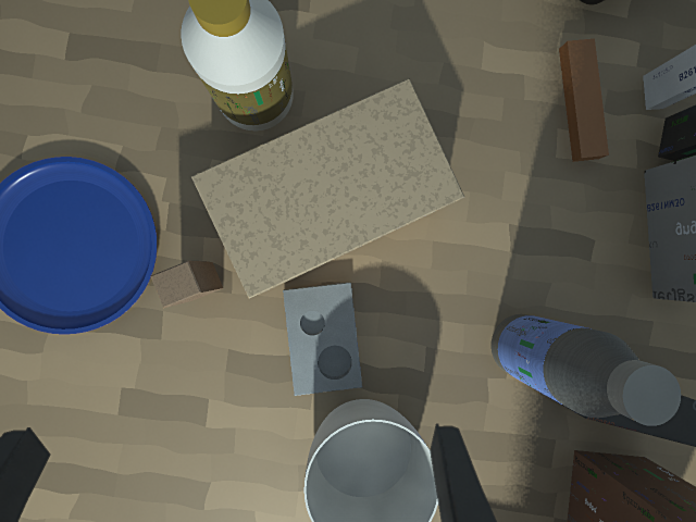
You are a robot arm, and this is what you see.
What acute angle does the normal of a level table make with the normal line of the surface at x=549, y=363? Around 90°.
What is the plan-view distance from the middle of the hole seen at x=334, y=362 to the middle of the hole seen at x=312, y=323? Around 3.5 centimetres.
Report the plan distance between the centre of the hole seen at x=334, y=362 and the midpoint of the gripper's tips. Around 4.3 centimetres.
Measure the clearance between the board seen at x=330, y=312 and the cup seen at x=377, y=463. Around 1.0 centimetres.
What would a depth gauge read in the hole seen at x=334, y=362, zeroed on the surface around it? Around 1.1 centimetres.
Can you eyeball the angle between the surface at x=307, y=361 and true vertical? Around 90°.
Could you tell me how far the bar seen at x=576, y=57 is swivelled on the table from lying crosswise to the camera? Around 83°.
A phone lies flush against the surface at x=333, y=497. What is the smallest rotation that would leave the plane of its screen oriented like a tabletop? Around 81°.
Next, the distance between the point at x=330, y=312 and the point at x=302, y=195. Around 9.7 centimetres.
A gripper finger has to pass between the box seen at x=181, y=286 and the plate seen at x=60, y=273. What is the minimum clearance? Around 1.9 centimetres.
